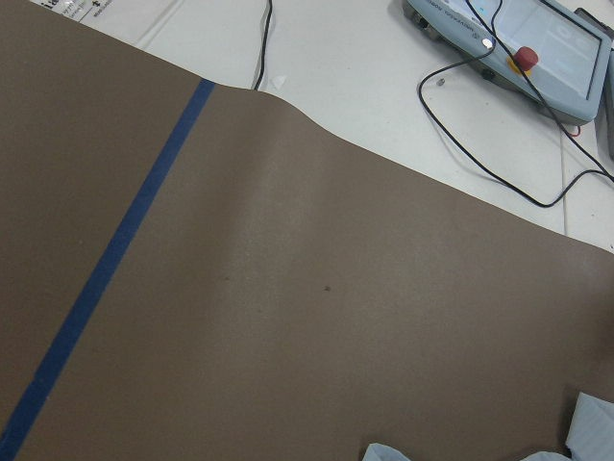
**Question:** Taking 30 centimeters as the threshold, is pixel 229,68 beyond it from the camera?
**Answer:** Yep.

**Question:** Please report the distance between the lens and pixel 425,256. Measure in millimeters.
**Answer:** It's about 305 millimeters away.

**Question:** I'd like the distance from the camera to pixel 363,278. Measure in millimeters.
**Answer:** Approximately 282 millimeters.

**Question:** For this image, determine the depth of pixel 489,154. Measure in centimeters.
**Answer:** Pixel 489,154 sits about 53.3 centimeters away.

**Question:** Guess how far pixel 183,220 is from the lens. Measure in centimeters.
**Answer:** Roughly 25.9 centimeters.

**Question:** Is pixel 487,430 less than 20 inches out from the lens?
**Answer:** Yep.

